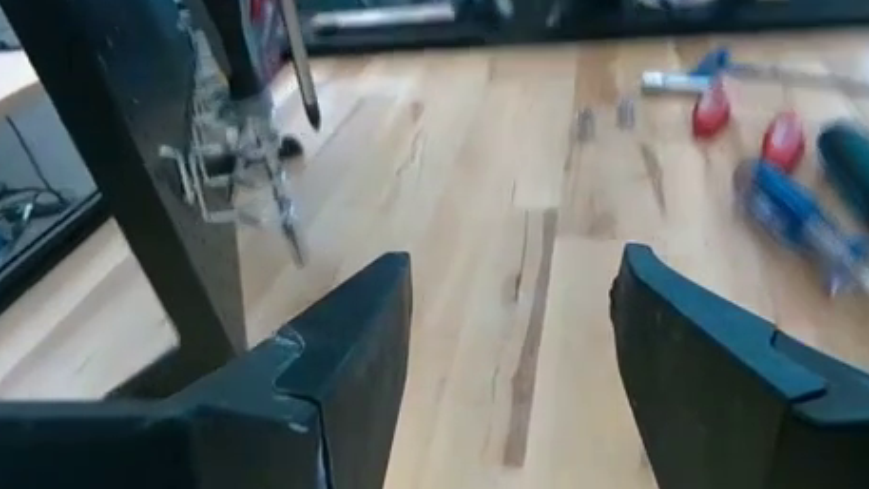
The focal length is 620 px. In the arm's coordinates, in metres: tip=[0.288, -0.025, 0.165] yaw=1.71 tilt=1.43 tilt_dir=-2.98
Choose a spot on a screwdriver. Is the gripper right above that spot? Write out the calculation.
Screwdriver: pixel (866, 174)
Going straight down, the gripper lands: below the image
Gap right in the image ≈ 0.216 m
Gap up in the image ≈ 0.234 m
Image right, in the arm's axes = (cos(yaw), sin(yaw)) = (cos(1.71), sin(1.71)) = (-0.139, 0.990)
Image up, in the arm's axes = (-sin(yaw), cos(yaw)) = (-0.990, -0.139)
Move = gap right * image right + gap up * image up = 0.216 * (-0.139, 0.990) + 0.234 * (-0.990, -0.139) = (-0.262, 0.181) m
New position = tip + move = (0.288, -0.025) + (-0.262, 0.181) = (0.026, 0.156) m
Length of the move = sqrt((-0.262)^2 + 0.181^2) = 0.318 m
Lined up (within 0.02 m)? 0.318 >= 0.02, so no
